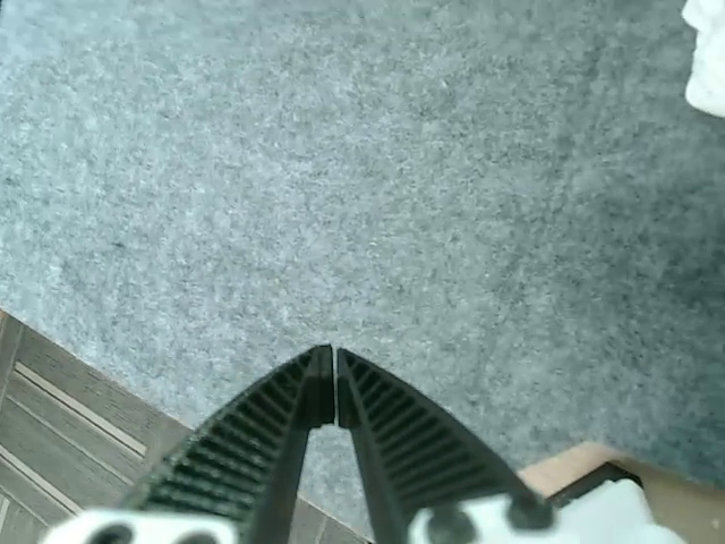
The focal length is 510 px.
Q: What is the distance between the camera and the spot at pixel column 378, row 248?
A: 24.7 cm.
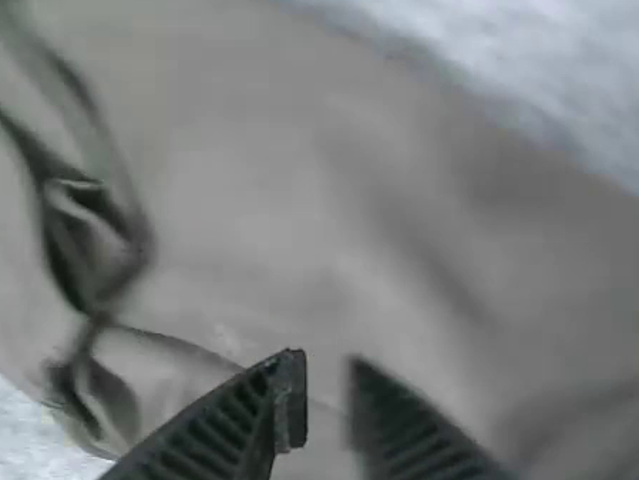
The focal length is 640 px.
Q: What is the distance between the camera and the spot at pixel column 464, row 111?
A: 16.9 cm.
